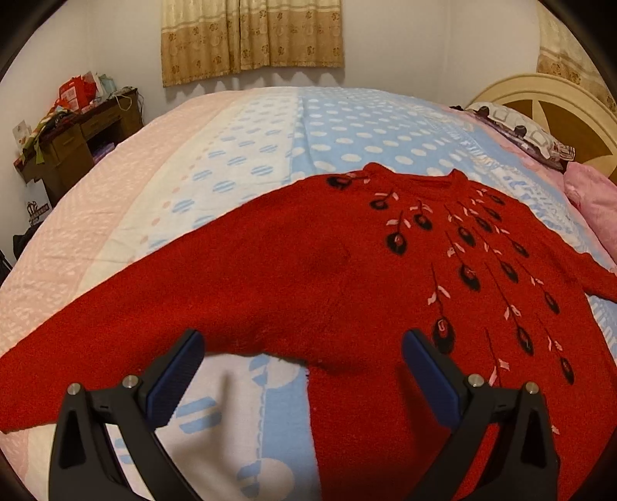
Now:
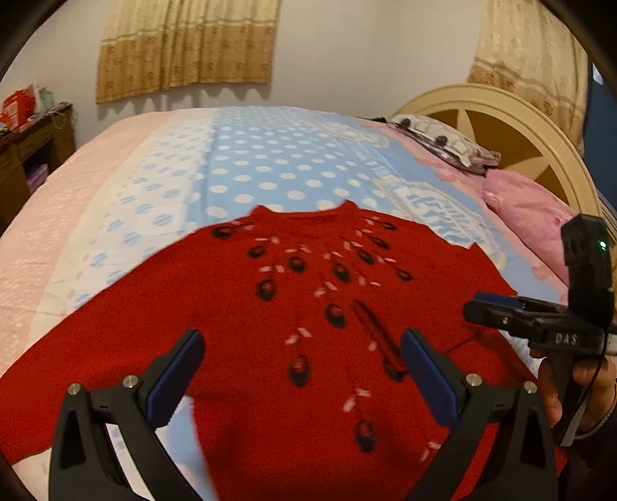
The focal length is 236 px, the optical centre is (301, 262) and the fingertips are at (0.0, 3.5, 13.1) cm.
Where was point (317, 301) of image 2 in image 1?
[449, 261]
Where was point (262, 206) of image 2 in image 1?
[375, 163]
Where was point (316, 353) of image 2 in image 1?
[457, 315]
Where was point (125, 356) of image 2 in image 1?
[210, 308]
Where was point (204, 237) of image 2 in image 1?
[317, 185]
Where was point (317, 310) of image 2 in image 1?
[452, 270]
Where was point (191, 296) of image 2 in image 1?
[306, 244]
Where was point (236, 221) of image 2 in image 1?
[351, 173]
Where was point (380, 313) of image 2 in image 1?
[507, 281]
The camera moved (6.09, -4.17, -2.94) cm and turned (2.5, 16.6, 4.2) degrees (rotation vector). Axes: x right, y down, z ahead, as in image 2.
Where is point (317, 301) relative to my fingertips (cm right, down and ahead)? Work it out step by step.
Match in image 1: (449, 261)
Lens distortion: too large to triangulate
Depth by eye ≈ 24.6 cm
Right of the camera = (x - centre x) × depth / focal length = (317 - 301) × 24.6 / 236 = 1.7 cm
Down from the camera = (y - centre y) × depth / focal length = (301 - 262) × 24.6 / 236 = 4.1 cm
Offset = (right, down, depth) - fingertips = (1.7, 4.1, 24.6) - (0.0, 3.5, 13.1) = (1.7, 0.6, 11.5) cm
Between the fingers? no
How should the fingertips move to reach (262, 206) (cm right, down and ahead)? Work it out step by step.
Match in image 1: (375, 163)
Lens distortion: too large to triangulate
Depth by eye ≈ 33.9 cm
Right of the camera ≈ -5.9 cm
Down from the camera ≈ -8.3 cm
Offset = (right, down, depth) - fingertips = (-5.9, -8.3, 33.9) - (0.0, 3.5, 13.1) = (-5.9, -11.8, 20.8) cm
Between the fingers? no
